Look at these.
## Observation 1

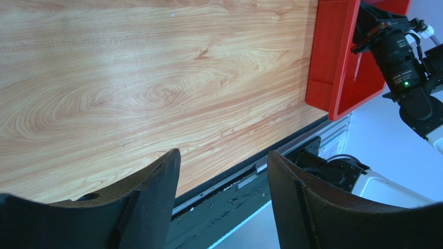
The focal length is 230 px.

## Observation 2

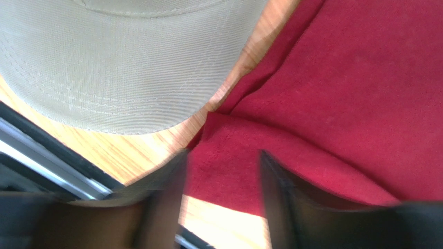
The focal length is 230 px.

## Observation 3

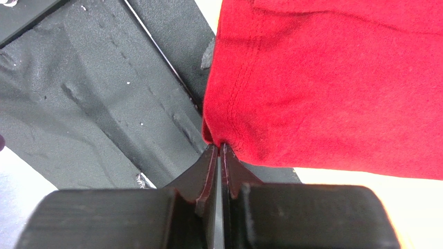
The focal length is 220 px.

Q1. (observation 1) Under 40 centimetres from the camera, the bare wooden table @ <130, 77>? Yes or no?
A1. Yes

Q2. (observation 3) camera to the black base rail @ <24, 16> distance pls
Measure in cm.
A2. 12.0 centimetres

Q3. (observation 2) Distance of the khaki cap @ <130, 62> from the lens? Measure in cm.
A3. 14.4 centimetres

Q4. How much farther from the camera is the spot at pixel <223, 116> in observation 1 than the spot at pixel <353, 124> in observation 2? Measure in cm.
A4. 14.9 centimetres

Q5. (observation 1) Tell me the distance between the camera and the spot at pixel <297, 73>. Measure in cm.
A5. 44.9 centimetres

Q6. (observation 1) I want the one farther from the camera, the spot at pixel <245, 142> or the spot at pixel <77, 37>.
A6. The spot at pixel <245, 142>

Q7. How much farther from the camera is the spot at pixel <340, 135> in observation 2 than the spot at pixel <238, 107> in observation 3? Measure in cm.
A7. 4.8 centimetres

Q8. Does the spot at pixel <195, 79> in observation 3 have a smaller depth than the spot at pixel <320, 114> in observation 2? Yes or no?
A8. Yes

